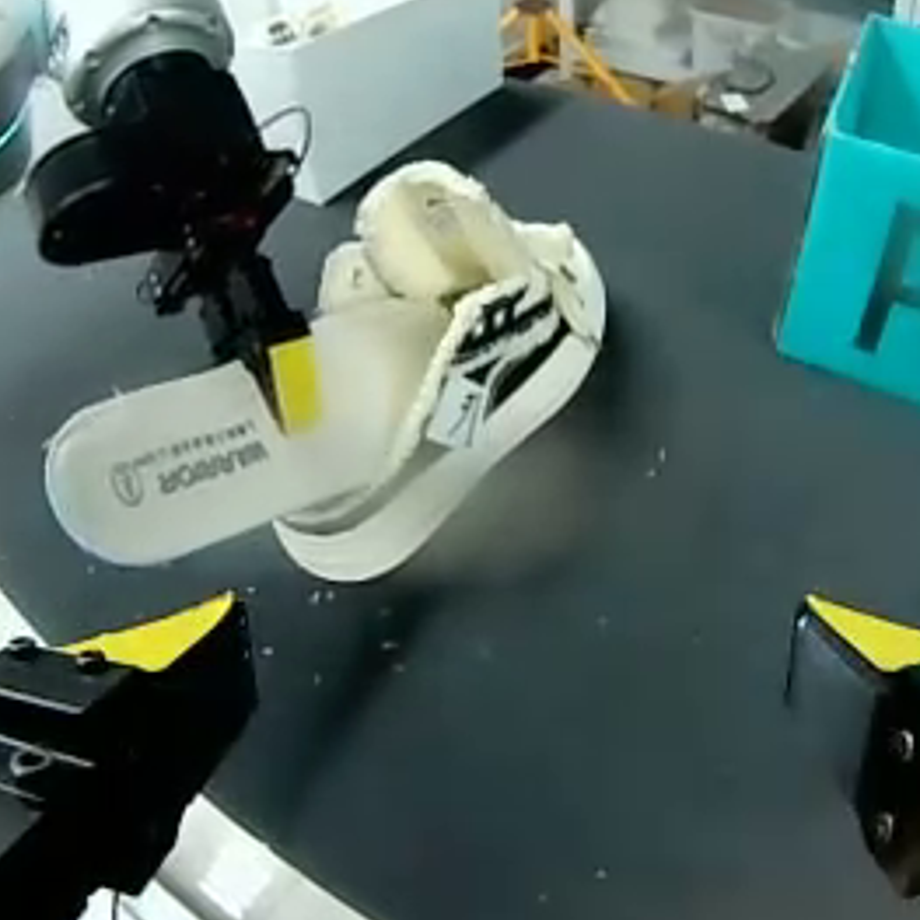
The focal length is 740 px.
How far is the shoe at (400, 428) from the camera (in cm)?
34.9
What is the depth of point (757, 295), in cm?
49.4
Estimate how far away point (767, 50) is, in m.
2.01
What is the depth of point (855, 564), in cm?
33.4
